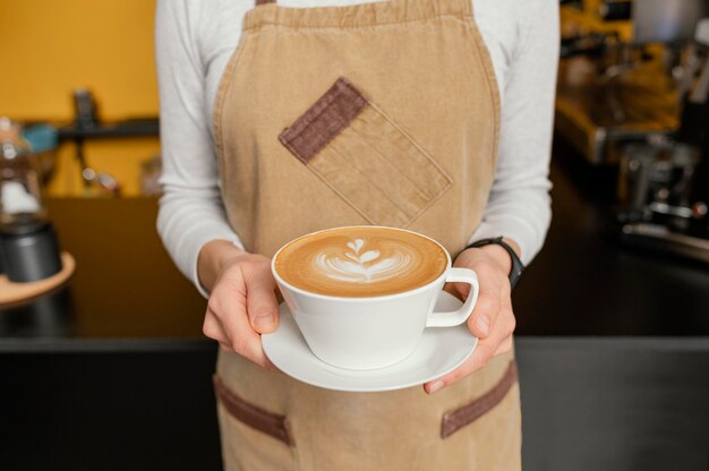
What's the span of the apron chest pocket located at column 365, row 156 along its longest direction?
13.4 cm

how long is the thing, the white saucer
14.3 cm

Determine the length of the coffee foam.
12.0 cm

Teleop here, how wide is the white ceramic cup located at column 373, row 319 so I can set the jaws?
12.1 cm

